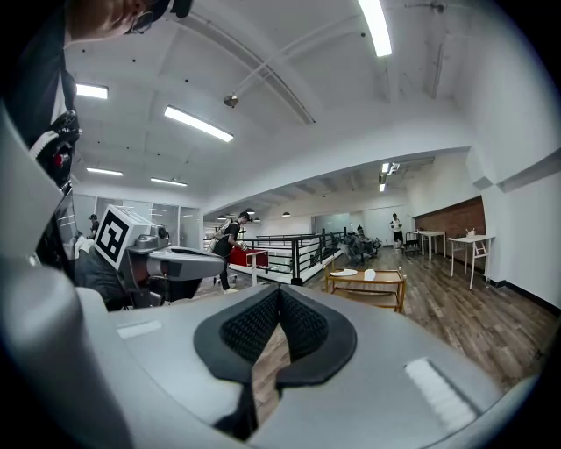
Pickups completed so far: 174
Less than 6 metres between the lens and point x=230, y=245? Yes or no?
yes

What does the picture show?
A fisheye view past a grey gripper with black fingers shows a large white room with a wood-look floor, tables and a few people.

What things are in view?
A gripper, people, a wooden cart, white tables, a black-and-white marker, railings and ceiling lights.

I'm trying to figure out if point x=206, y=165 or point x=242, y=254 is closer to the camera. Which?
It's point x=242, y=254.

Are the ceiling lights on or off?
The ceiling lights are on.

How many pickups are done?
174 pickups

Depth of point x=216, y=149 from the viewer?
3.50 metres.

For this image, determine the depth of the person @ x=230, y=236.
Maybe 2.34 metres.

